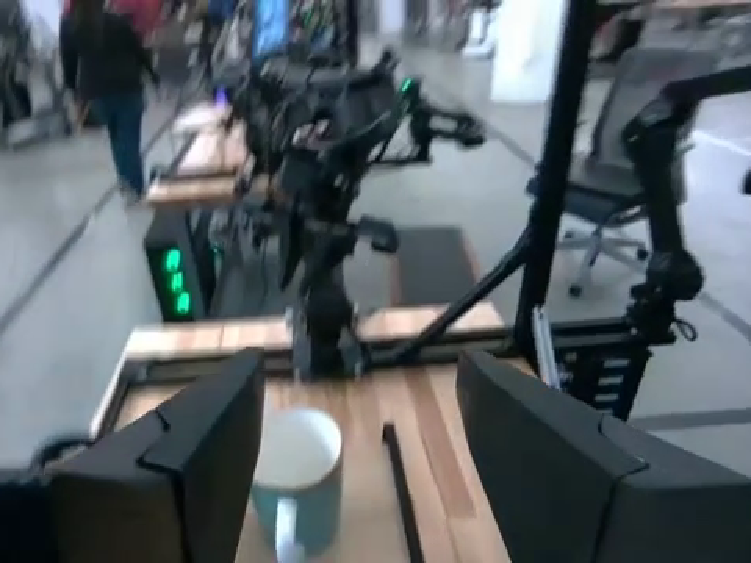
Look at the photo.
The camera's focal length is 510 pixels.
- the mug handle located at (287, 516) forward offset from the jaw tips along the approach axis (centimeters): 23
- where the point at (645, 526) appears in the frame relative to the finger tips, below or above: below
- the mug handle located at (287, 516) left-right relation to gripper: left
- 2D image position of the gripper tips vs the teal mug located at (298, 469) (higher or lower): higher
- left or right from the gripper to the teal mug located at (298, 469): left
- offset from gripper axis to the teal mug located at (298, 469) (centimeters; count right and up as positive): -3, -24
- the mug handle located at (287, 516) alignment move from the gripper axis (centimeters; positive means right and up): -4, -27
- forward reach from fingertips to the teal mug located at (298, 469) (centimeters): 26
